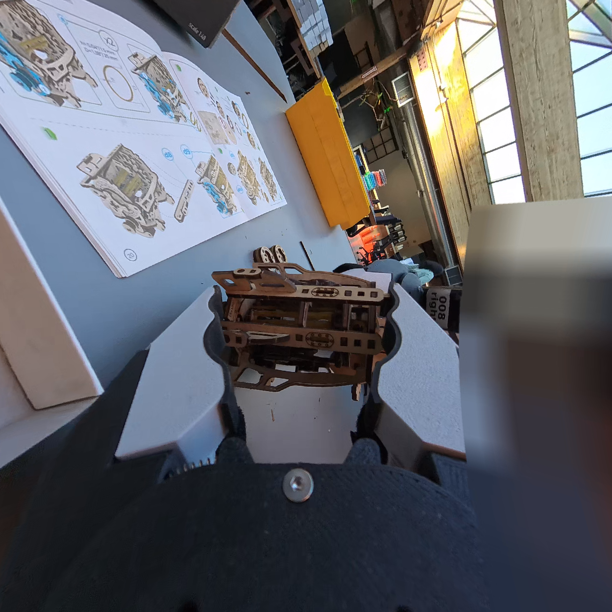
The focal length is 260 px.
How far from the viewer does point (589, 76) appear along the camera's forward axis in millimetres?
3929

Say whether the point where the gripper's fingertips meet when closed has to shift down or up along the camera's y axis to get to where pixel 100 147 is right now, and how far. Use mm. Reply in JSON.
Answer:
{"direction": "up", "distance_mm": 67}

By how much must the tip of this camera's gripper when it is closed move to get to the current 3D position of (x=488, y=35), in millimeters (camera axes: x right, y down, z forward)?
(3428, -5059, 4669)

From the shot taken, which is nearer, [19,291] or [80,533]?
[80,533]

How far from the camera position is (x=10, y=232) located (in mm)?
66

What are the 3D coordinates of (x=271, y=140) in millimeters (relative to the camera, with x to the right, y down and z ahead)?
(-54, -263, 408)

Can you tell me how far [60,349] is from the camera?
0.234 feet

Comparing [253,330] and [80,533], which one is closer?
[80,533]

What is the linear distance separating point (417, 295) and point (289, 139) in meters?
0.435

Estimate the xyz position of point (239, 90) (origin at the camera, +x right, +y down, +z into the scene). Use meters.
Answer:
(-0.089, -0.289, 0.344)

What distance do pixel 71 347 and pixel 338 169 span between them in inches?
24.06

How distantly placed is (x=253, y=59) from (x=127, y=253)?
532 mm

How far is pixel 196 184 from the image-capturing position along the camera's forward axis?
0.190 m

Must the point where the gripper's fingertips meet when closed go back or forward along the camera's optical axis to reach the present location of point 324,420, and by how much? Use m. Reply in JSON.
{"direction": "forward", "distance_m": 0.128}

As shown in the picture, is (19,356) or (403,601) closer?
(403,601)

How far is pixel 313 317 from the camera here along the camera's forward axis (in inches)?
5.41

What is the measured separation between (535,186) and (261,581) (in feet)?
17.506

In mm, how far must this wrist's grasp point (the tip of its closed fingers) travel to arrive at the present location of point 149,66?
186

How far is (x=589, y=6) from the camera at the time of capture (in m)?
3.790

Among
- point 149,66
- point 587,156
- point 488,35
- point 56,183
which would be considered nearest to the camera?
point 56,183

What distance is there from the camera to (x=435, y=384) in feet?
0.246

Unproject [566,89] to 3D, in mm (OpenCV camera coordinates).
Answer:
(3311, -2755, 3266)

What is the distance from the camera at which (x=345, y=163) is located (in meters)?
0.564

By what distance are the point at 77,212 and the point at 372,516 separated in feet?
0.495

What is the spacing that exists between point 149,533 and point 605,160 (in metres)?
6.648

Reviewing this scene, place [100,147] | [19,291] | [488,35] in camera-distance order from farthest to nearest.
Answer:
1. [488,35]
2. [100,147]
3. [19,291]

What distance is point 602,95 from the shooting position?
3.901 metres
